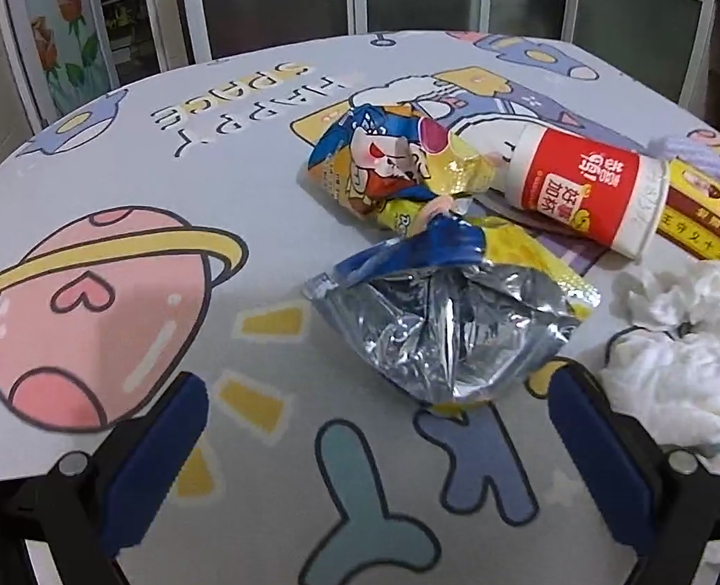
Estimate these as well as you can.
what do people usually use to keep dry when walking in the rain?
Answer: an umbrella or raincoat
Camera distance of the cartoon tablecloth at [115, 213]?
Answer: 24.9 cm
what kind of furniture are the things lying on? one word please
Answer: table
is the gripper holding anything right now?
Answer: no, its jaws are open and don't seem to be holding anything.
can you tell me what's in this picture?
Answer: a gripper is reaching over a table with a cartoon space-themed cover, where there are crumpled snack wrappers, a paper cup on its side and some used tissues.
